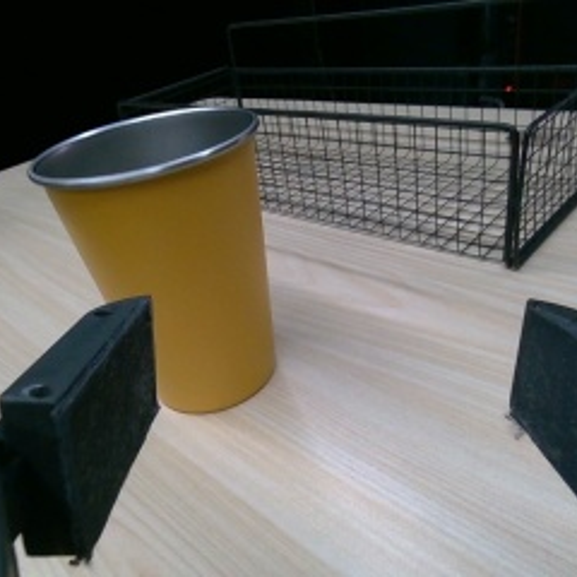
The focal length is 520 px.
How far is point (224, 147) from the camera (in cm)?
16.7
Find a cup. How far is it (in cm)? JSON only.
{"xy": [164, 253], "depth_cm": 17.5}
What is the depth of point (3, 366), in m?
0.284
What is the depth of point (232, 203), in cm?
17.9
